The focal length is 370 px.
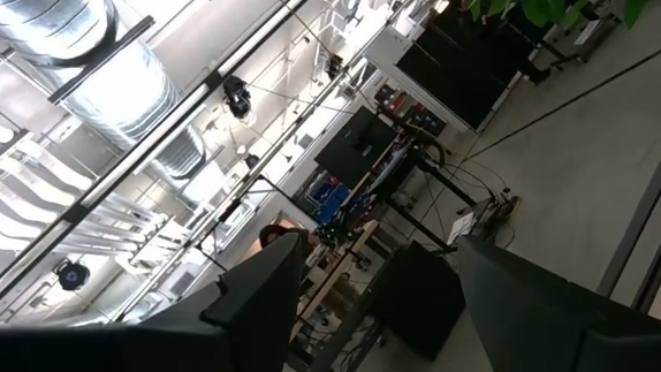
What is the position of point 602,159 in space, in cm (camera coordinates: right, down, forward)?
(166.9, -16.2, 219.3)

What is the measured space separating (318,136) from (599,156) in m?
2.96

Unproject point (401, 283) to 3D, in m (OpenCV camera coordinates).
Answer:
(0.485, 0.667, 2.525)

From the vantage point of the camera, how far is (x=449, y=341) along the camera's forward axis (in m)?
2.33

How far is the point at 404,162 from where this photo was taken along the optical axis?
2924mm

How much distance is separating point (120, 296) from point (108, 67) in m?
3.02

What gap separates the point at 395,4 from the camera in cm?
444.1

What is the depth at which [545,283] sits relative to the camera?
0.235ft

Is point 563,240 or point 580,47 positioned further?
point 580,47

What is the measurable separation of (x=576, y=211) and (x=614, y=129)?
0.69 metres

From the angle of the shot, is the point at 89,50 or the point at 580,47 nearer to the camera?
the point at 89,50

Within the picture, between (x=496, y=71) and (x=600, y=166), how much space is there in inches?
91.17

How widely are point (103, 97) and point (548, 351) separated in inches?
104.89

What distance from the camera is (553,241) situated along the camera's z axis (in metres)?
2.09

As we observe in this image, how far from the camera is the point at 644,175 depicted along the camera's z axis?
1.81 m

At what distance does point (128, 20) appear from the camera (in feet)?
7.04

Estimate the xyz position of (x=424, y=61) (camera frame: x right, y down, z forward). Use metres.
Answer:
(1.088, -1.437, 4.255)

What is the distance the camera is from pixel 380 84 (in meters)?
4.55

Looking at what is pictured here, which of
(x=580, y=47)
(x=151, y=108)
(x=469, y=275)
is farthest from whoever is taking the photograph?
(x=580, y=47)

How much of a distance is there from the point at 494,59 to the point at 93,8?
3859 mm

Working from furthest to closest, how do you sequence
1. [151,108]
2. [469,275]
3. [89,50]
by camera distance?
[151,108]
[89,50]
[469,275]

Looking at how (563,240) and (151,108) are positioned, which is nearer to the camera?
(563,240)

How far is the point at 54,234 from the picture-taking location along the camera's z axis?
2639mm
